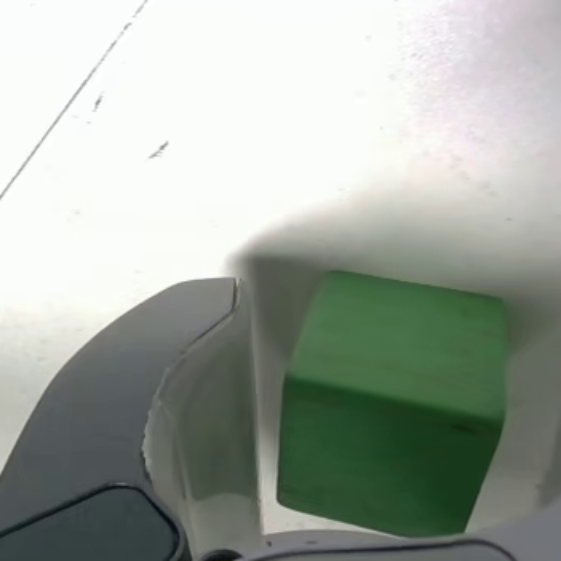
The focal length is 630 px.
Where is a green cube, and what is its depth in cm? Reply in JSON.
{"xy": [395, 406], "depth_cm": 11.0}
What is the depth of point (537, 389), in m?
0.15
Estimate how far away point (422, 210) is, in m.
0.13
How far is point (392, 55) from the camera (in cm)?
11.3
